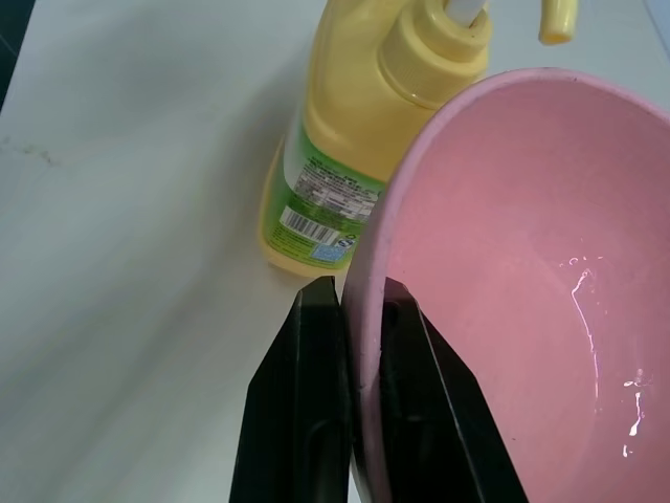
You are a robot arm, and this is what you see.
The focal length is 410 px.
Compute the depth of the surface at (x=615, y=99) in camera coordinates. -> Maybe 10.8 cm.
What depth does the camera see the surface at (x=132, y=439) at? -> That's 20.1 cm.
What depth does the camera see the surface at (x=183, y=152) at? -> 26.0 cm.
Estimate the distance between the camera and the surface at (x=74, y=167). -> It's roughly 23.8 cm from the lens.
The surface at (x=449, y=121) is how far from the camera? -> 8.1 cm from the camera.
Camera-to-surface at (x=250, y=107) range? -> Looks like 28.7 cm.
